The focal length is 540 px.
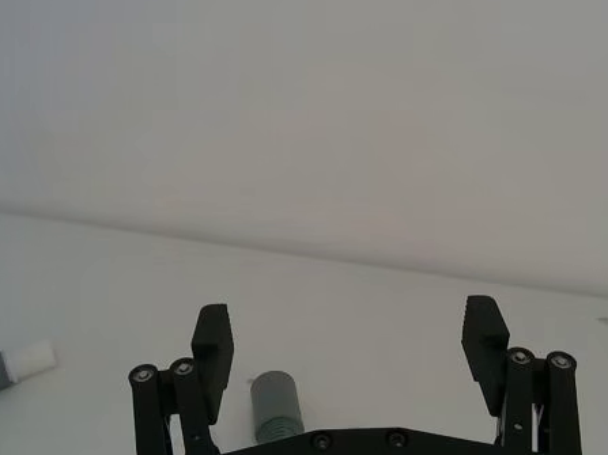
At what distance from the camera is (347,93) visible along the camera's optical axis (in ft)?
1.38

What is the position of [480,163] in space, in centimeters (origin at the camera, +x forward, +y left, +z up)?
(41.2, -13.7, 4.9)

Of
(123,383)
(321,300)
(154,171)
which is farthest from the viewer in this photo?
(154,171)

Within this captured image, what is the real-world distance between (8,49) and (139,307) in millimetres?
260

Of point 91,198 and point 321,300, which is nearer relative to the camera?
point 321,300

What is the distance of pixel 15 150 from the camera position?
0.53 meters

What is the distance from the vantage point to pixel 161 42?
0.45 metres

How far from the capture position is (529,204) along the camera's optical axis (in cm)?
41.5

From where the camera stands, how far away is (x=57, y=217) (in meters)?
0.55

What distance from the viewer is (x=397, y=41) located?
39.4 cm

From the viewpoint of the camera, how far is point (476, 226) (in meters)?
0.43

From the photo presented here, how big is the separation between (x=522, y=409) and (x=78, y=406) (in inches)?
10.87

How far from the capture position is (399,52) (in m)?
0.40

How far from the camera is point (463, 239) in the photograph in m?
0.44

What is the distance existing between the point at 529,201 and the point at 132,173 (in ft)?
1.15

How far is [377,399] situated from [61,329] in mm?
227

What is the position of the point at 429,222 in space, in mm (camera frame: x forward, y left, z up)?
(443, -104, 4)

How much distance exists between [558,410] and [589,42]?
0.32m

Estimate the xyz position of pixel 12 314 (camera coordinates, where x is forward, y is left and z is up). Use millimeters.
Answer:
(395, 212, -64)

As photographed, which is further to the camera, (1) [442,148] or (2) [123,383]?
(1) [442,148]

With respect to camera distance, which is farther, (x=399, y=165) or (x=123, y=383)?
(x=399, y=165)

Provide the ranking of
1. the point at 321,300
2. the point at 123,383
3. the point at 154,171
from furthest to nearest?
the point at 154,171 > the point at 321,300 > the point at 123,383

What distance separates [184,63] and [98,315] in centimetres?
21.2
